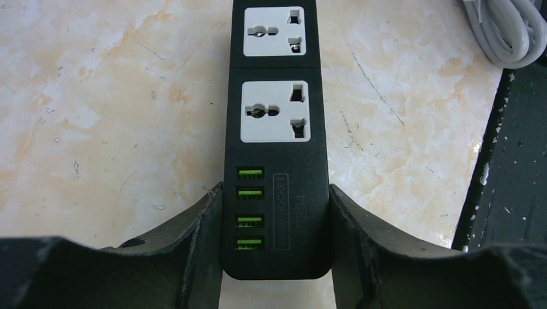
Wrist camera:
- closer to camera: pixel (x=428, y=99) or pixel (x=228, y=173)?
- The closer one is pixel (x=228, y=173).
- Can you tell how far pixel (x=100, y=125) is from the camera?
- 16.6 centimetres.
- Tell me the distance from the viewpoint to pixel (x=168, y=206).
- Roughly 16.1 centimetres.
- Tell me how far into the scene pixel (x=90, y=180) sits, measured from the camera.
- Estimated at 15.8 centimetres.
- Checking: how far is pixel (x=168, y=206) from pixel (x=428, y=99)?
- Just about 20.0 centimetres.
